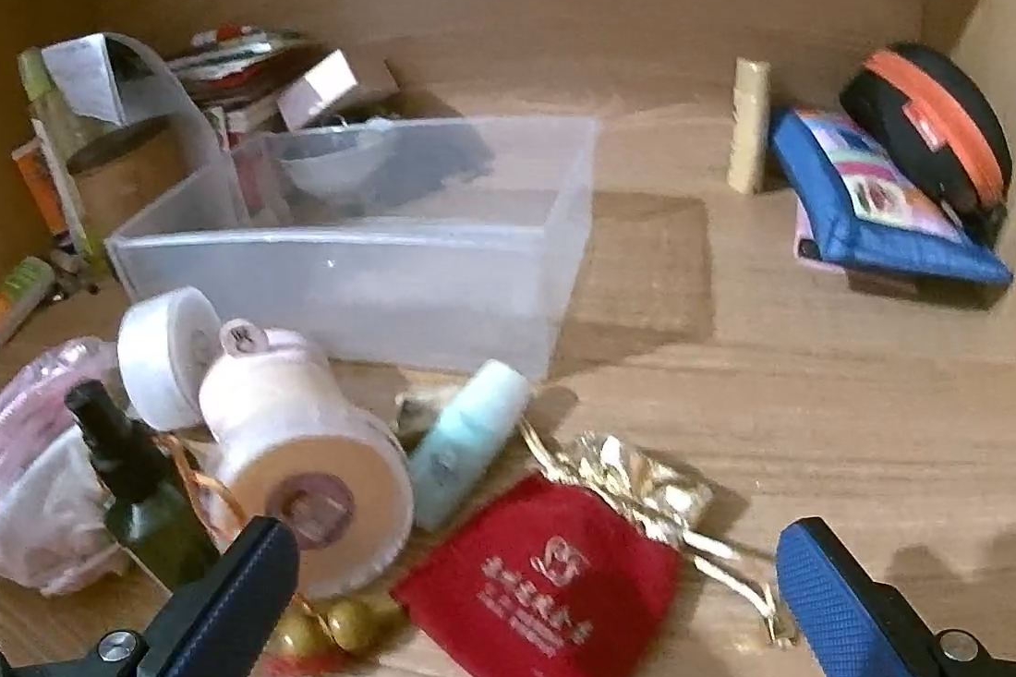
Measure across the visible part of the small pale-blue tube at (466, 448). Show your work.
Actual size ≈ 2.5 cm
Endpoints: (434, 424), (489, 466)
Size in pixels = √((489 - 434)² + (466 - 424)²) = 69 px
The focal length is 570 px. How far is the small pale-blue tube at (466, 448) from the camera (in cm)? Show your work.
Depth = focal length · actual size / size in pixels = 570 · 2.5 / 69 = 20.7 cm
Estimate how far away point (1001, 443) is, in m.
0.197
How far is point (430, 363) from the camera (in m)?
0.262
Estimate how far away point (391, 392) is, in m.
0.256
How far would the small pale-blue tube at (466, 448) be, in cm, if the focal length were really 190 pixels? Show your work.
Depth = focal length · actual size / size in pixels = 190 · 2.5 / 69 = 6.9 cm
